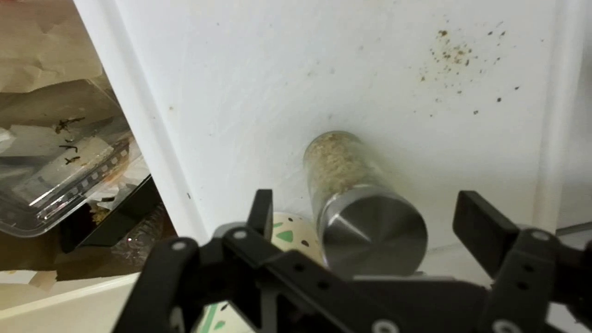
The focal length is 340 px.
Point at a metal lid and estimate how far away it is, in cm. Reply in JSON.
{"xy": [373, 232], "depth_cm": 13.9}
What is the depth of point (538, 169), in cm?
24.5
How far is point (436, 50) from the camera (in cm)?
20.3
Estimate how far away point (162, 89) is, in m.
0.203
